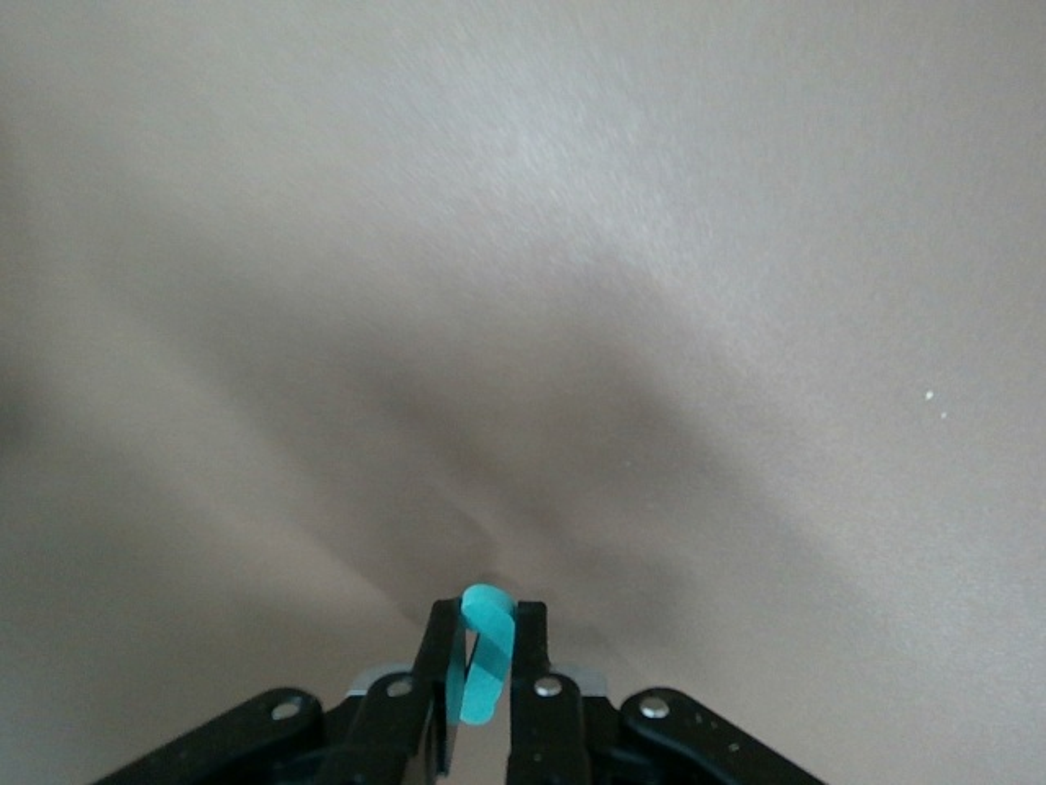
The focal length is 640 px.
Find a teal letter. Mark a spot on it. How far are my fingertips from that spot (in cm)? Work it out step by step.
Where the fingertips would meet: pixel (488, 639), depth ≈ 16.4 cm
Teal letter: pixel (482, 651), depth ≈ 15.3 cm
Ahead = object depth - fingertip depth = 15.3 - 16.4 = -1.1 cm
Right of the fingertips ≈ -0.1 cm
Down from the fingertips ≈ -0.1 cm
Total distance = sqrt(ahead^2 + right^2 + down^2) = sqrt((-1.1)^2 + (-0.1)^2 + (-0.1)^2) = 1.1 cm
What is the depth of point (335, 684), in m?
0.18
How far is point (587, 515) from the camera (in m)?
0.17
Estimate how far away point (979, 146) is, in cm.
14.9
